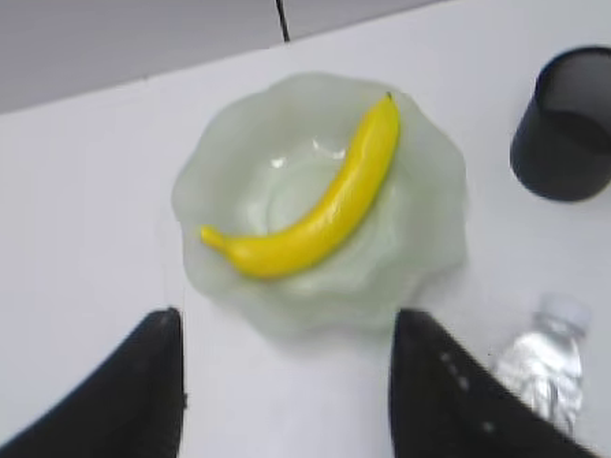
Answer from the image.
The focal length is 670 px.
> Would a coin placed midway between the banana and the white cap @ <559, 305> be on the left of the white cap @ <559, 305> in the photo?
Yes
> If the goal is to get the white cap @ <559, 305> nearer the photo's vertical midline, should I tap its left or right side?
Right
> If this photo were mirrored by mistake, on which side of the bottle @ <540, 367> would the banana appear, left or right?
Right
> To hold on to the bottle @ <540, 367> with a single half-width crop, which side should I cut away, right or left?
Left
